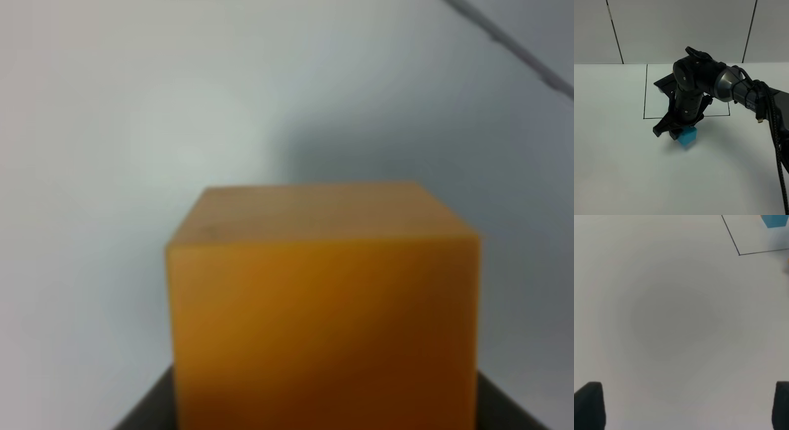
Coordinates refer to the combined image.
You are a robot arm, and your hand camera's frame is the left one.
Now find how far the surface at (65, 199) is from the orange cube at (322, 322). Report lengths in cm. Approx. 9.9 cm
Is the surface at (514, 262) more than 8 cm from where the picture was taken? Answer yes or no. Yes
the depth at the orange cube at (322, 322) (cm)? Approx. 8.9 cm
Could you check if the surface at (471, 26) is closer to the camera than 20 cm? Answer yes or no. Yes
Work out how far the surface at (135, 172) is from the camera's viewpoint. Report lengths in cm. Approx. 15.9 cm
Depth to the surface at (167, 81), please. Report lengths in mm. Approx. 153 mm
